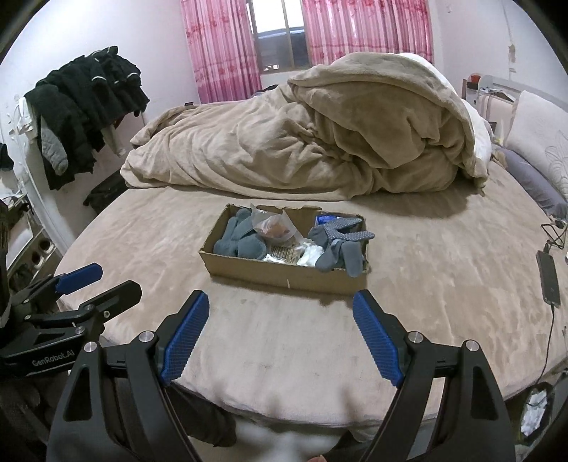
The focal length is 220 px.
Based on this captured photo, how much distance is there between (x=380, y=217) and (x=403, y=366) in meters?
0.432

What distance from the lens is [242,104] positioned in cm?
75.3

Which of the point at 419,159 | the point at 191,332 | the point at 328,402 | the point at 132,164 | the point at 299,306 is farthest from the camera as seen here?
the point at 132,164

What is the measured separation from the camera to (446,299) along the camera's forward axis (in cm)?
27.2

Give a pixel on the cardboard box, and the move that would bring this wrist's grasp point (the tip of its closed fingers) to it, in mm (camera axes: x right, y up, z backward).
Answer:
[284, 275], offset (5, -25, -185)

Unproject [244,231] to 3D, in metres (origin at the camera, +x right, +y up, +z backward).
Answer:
(-0.064, 0.004, -0.383)

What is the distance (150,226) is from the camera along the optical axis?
0.523 meters

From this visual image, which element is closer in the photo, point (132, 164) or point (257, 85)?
point (132, 164)

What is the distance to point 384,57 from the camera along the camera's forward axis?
0.258m

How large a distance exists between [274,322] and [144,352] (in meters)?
0.254

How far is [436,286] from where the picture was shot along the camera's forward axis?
29.6cm

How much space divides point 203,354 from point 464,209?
0.681 metres

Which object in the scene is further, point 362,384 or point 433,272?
point 433,272

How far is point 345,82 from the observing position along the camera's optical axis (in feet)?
1.065

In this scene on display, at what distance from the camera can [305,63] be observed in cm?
218.0

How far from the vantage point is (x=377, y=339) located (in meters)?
0.087

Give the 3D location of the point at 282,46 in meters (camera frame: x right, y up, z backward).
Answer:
(0.019, 2.410, -2.063)

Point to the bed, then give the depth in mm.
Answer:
(426,284), 302 mm

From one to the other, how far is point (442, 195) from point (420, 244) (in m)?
0.259
